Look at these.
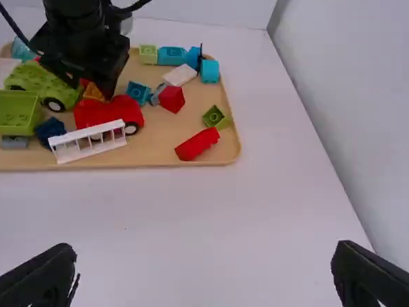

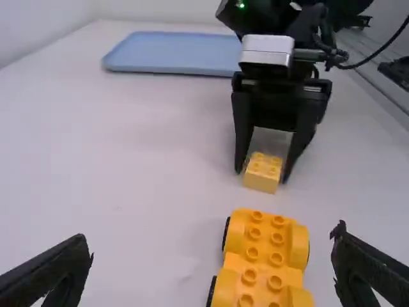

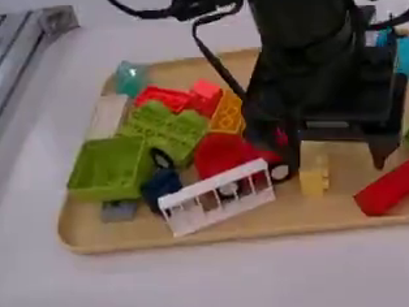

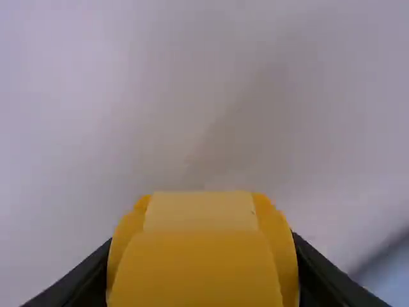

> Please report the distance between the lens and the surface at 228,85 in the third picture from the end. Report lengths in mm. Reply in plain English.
From the look of it, the surface at 228,85 in the third picture from the end is 442 mm from the camera.
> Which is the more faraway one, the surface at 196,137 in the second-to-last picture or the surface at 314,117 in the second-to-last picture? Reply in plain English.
In terms of distance to the camera, between the surface at 196,137 in the second-to-last picture and the surface at 314,117 in the second-to-last picture the larger belongs to the surface at 196,137 in the second-to-last picture.
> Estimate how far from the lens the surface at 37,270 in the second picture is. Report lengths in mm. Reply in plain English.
The distance from the camera to the surface at 37,270 in the second picture comes out to 67 mm.
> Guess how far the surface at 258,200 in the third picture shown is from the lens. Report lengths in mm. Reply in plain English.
The surface at 258,200 in the third picture shown sits 454 mm from the camera.
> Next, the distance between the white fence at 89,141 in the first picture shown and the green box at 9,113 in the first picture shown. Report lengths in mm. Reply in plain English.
In the real scene, the white fence at 89,141 in the first picture shown and the green box at 9,113 in the first picture shown are separated by 117 mm, point to point.
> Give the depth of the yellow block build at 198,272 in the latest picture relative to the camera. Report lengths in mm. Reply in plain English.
The depth at the yellow block build at 198,272 in the latest picture is 56 mm.
